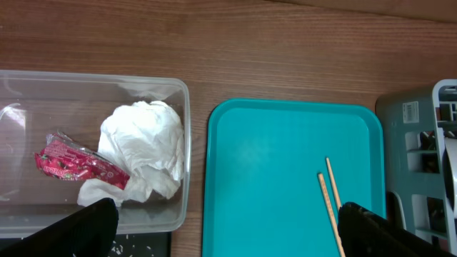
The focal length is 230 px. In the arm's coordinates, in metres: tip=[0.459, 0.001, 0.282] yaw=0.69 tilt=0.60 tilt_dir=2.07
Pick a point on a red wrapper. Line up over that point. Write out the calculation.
Red wrapper: pixel (67, 161)
Where the gripper would land: (206, 174)
Offset right in the image ≈ -0.196 m
Offset up in the image ≈ 0.018 m
Image right, in the arm's axes = (cos(yaw), sin(yaw)) = (cos(0.69), sin(0.69)) = (0.771, 0.637)
Image up, in the arm's axes = (-sin(yaw), cos(yaw)) = (-0.637, 0.771)
Move = offset right × image right + offset up × image up = -0.196 × (0.771, 0.637) + 0.018 × (-0.637, 0.771) = (-0.163, -0.111) m
New position = tip + move = (0.459, 0.001) + (-0.163, -0.111) = (0.296, -0.110) m
Distance to move = √((-0.163)² + (-0.111)²) = 0.197 m
Lined up already (within 0.02 m)? 0.197 ≥ 0.02, so no
